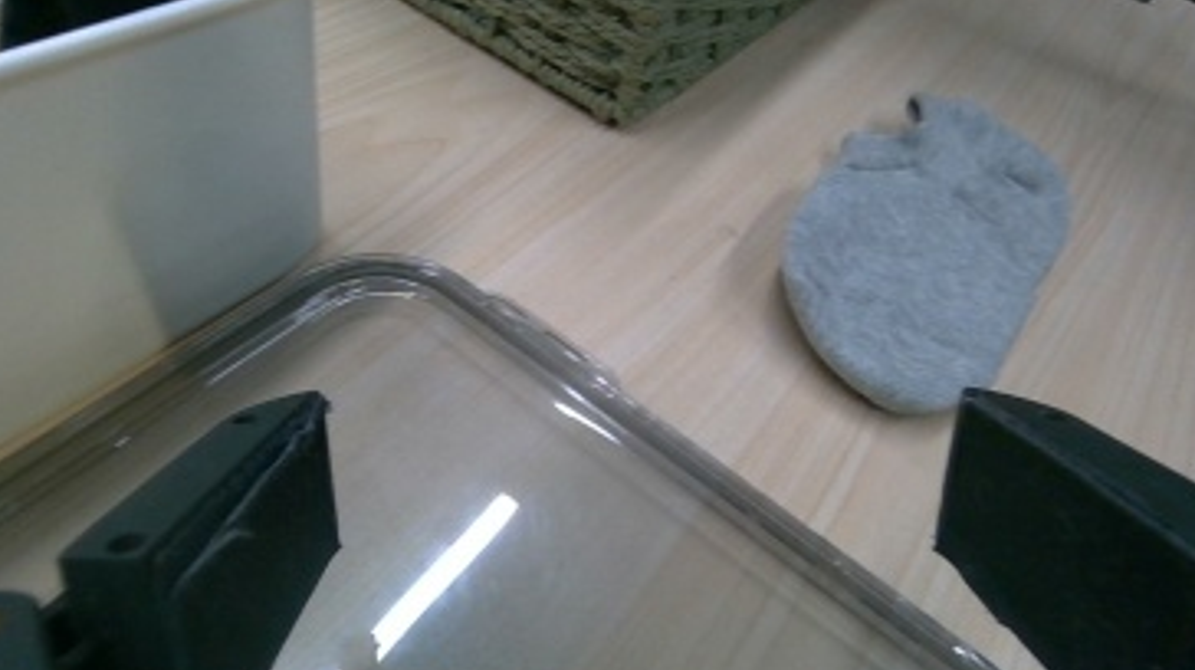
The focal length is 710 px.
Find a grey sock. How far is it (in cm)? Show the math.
Position in the image: (934, 221)
Edges: (812, 193), (1029, 309)
Span in the image = √((1029 - 812)² + (309 - 193)²) = 246 px
True span ≈ 7.6 cm
Depth = focal length · true span / span in the image = 710 · 7.6 / 246 = 21.9 cm
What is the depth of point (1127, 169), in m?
0.285
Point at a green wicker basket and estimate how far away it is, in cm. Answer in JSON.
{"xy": [612, 41], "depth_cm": 21.8}
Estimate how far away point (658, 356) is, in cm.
18.6
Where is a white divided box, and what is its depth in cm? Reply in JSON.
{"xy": [96, 205], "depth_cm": 12.0}
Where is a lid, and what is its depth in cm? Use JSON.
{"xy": [579, 615], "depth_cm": 14.3}
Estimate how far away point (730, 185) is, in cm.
23.3
